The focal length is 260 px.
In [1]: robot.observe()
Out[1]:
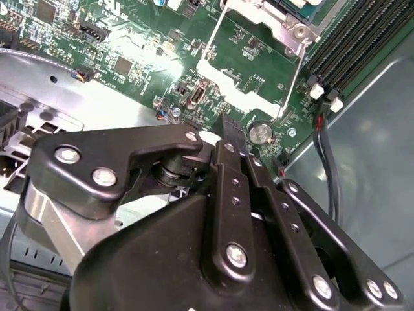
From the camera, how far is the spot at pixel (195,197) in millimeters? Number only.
88
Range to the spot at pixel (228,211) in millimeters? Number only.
78
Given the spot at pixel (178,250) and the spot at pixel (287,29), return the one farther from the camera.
spot at pixel (287,29)
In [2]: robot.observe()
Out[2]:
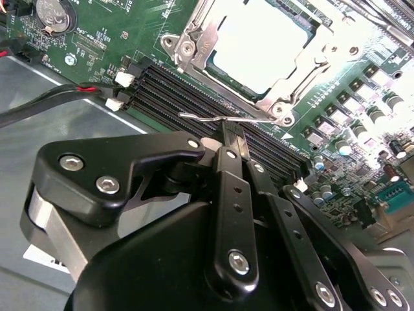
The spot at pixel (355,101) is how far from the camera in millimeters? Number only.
156
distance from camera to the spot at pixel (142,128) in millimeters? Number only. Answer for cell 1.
103
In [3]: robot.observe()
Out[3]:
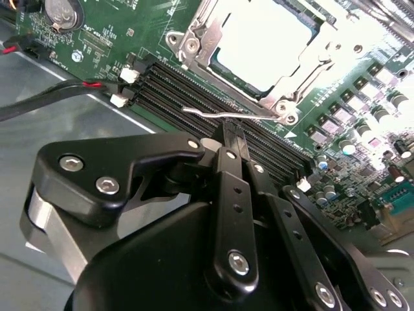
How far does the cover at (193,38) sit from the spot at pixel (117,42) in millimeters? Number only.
53
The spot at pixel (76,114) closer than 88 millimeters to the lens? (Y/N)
N
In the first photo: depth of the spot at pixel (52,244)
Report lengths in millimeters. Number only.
76
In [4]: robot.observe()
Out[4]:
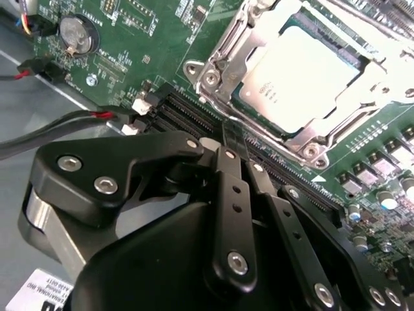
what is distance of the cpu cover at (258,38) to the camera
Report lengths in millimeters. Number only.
119
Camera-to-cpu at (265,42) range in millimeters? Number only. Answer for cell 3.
145
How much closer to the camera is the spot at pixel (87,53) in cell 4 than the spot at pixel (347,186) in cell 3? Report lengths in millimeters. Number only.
53
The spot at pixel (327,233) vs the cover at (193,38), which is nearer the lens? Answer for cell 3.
spot at pixel (327,233)
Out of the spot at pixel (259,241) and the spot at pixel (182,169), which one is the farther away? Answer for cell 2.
spot at pixel (182,169)
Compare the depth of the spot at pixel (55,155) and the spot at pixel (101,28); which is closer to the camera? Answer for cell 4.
spot at pixel (55,155)
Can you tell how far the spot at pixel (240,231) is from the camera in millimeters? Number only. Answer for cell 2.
75
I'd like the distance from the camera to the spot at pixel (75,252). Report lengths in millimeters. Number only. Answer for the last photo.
64
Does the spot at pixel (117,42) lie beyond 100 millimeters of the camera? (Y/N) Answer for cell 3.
Y
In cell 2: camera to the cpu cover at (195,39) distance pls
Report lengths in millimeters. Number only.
149
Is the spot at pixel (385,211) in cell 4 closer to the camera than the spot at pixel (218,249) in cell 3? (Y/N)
N
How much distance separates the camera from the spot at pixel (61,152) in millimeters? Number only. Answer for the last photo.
75
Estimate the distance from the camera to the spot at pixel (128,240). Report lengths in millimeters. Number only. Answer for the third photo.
63
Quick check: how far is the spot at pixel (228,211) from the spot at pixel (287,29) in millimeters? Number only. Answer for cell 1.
146
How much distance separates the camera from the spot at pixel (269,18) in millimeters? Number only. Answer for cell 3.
137
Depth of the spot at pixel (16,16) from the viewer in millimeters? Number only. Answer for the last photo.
174
